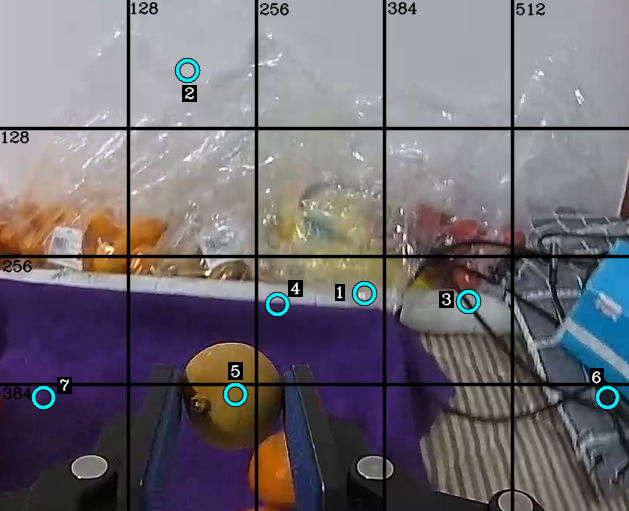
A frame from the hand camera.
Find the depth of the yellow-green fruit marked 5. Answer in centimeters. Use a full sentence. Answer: The yellow-green fruit marked 5 lies at roughly 11.0 cm from the camera.
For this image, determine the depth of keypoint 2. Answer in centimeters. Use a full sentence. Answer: Keypoint 2 is at a depth of 42.2 cm.
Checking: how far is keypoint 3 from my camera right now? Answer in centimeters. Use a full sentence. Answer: Keypoint 3 appears at a camera distance of 33.8 cm.
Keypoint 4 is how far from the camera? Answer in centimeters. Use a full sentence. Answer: Along the camera's viewing axis, keypoint 4 is 32.7 cm out.
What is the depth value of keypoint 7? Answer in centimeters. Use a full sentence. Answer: The distance from the camera to keypoint 7 comes out to 27.1 cm.
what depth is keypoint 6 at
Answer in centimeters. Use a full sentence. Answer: Keypoint 6 appears at a camera distance of 26.6 cm.
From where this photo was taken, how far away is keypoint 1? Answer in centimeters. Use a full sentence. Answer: Relative to the camera, keypoint 1 sits at a depth of 32.1 cm.
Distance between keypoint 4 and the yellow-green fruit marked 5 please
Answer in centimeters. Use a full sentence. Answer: Keypoint 4 and the yellow-green fruit marked 5 are 21.7 cm apart.
